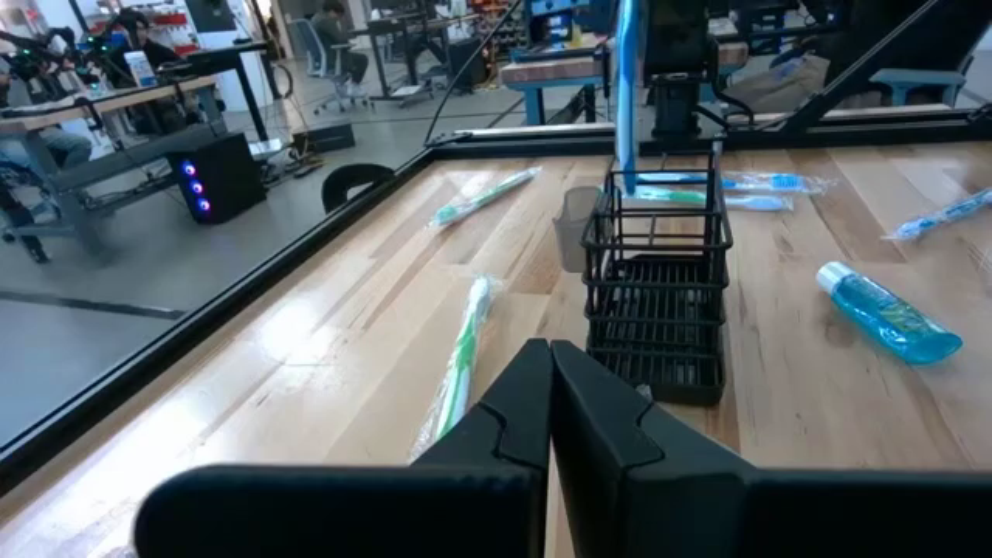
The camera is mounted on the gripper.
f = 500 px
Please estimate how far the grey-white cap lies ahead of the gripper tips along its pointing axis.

0.235 m.

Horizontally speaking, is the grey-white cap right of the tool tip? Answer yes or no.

Yes.

